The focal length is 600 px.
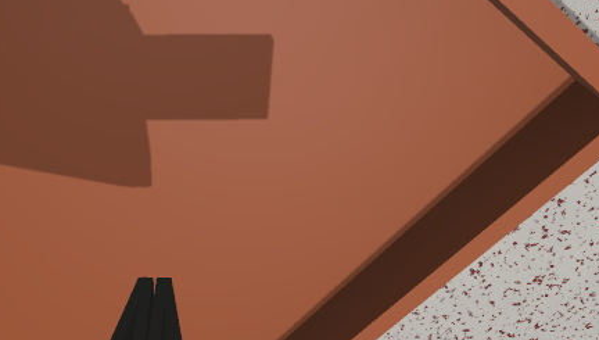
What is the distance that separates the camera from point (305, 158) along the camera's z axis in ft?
0.519

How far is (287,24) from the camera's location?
14.0 centimetres

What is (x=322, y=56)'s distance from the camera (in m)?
0.145

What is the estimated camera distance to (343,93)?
5.93 inches

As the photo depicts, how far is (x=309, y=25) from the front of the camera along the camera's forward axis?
0.463 ft

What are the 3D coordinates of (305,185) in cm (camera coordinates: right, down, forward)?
(0.1, 0.4, 16.2)

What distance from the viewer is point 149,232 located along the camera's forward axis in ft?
0.533

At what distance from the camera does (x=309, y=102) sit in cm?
15.0

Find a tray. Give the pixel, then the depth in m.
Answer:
(129,143), 0.148 m

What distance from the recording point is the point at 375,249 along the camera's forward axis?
177 millimetres

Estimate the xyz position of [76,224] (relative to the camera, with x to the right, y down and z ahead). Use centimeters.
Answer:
(-6.1, 1.5, 15.8)
